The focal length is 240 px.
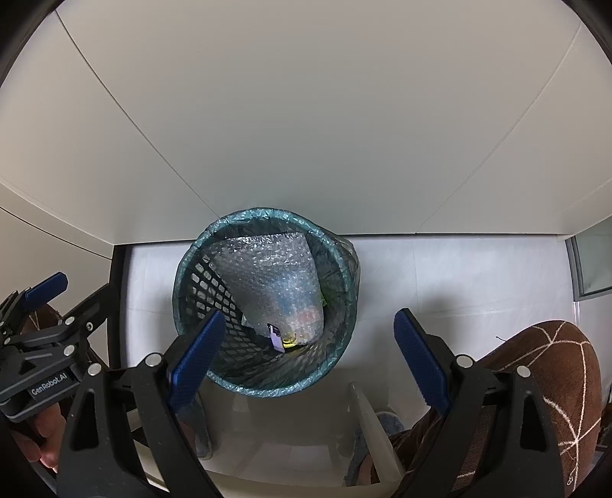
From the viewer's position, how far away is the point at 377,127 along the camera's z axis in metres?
0.186

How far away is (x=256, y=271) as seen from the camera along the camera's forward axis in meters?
0.373

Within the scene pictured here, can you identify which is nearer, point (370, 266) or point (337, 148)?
point (337, 148)

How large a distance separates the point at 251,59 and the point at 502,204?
0.435m

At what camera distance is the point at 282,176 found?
0.875 ft

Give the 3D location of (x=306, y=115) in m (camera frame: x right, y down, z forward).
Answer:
(-0.004, -0.112, 0.174)

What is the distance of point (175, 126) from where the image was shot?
0.550 ft

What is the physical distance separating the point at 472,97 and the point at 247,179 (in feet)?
0.838

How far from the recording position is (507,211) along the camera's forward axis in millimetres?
344

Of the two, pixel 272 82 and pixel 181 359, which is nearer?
pixel 181 359

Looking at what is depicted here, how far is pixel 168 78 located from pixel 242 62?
59 millimetres

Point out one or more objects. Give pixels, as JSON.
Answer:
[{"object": "glass panel", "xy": [593, 264]}]

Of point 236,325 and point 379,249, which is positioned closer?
point 236,325

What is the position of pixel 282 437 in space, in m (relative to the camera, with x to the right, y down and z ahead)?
(-0.084, 0.529, 0.510)

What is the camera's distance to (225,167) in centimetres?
24.3

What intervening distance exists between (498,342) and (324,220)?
2.105ft

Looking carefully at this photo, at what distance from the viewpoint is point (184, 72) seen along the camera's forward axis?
11.4 cm

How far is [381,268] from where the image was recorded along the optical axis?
23.53 inches
